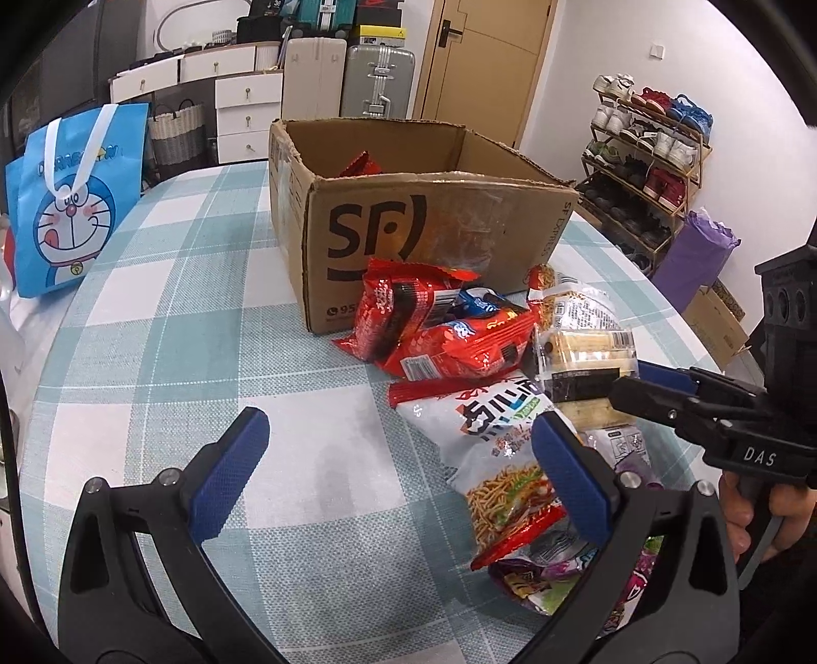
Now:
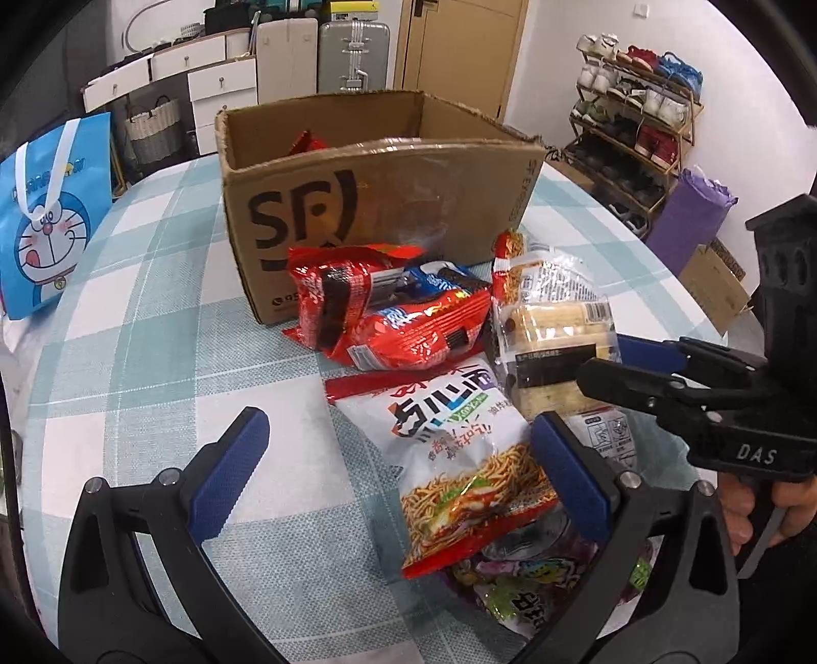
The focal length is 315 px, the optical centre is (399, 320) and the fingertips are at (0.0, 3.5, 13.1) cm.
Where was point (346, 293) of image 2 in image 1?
[412, 307]
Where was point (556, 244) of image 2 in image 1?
[580, 279]
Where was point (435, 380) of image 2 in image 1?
[493, 386]
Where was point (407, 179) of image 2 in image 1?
[467, 210]
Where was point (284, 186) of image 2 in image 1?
[366, 201]
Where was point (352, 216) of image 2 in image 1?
[417, 238]
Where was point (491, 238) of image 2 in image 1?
[525, 271]
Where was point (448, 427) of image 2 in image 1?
[515, 423]
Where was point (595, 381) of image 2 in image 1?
[626, 396]
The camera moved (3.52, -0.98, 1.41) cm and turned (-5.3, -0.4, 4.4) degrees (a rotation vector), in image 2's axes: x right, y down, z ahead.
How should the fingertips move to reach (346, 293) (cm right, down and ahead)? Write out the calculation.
Match in image 1: (412, 307)
Lens distortion: small
Without the rotation = (412, 307) rotated by (5.3, 0.4, -4.4) degrees = (412, 277)
Disparity in x = 412 - 346 = 66 px
Pixels from centre = 412 - 399 = 13 px
Depth = (focal length * move right - pixels from centre * move ahead) / disparity = (315 * 3.52 - 13 * 1.41) / 66 = (1108.8 - 18.33) / 66 = 1090.47 / 66 = 16.5 cm
Right of the camera = (x - centre x) * depth / focal length = (346 - 399) * 16.5 / 315 = -2.8 cm
Down from the camera = (y - centre y) * depth / focal length = (293 - 320) * 16.5 / 315 = -1.4 cm
From the fingertips = (right, down, depth) - fingertips = (-2.8, -1.4, 16.5) - (0.0, 3.5, 13.1) = (-2.8, -4.9, 3.4) cm
Is that point where the fingertips would close? no
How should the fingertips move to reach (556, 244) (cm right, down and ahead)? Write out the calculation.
Match in image 1: (580, 279)
Lens distortion: too large to triangulate
Depth: about 28.9 cm
Right of the camera: about 16.1 cm
Down from the camera: about -7.8 cm
From the fingertips = (right, down, depth) - fingertips = (16.1, -7.8, 28.9) - (0.0, 3.5, 13.1) = (16.1, -11.3, 15.8) cm
Is that point where the fingertips would close? no
